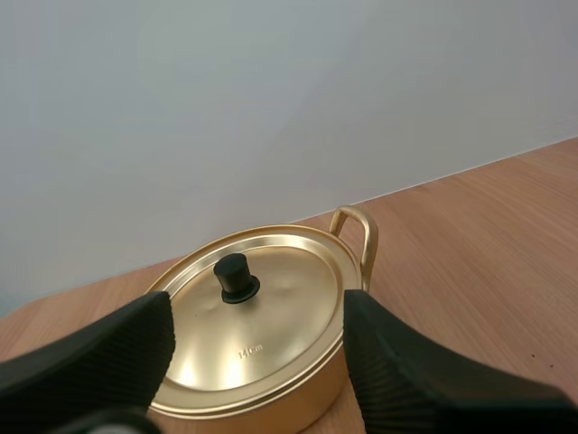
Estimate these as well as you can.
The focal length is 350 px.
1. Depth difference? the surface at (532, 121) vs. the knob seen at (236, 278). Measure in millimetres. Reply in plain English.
My estimate is 205 millimetres.
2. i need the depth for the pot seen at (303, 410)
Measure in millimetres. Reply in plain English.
The pot seen at (303, 410) sits about 202 millimetres away.
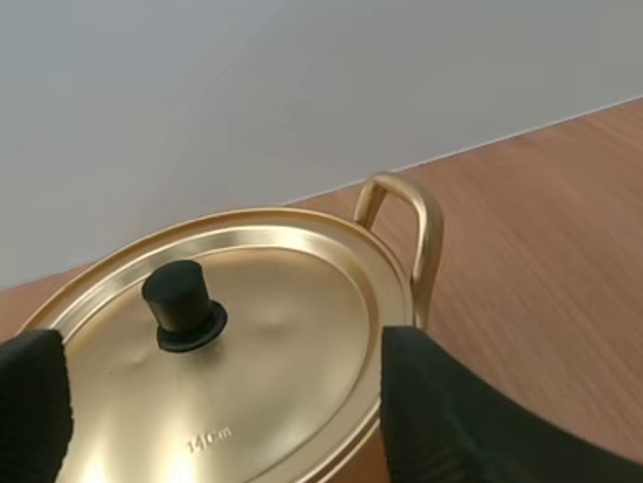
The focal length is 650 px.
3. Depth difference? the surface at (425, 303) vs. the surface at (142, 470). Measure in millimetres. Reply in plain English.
My estimate is 43 millimetres.
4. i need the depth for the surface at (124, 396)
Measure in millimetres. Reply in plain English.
The surface at (124, 396) sits about 225 millimetres away.
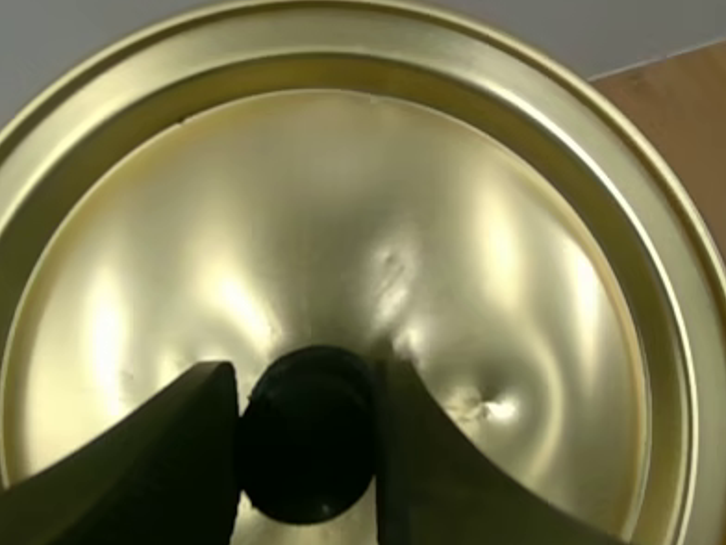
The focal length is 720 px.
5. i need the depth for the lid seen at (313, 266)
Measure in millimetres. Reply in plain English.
The lid seen at (313, 266) sits about 165 millimetres away.
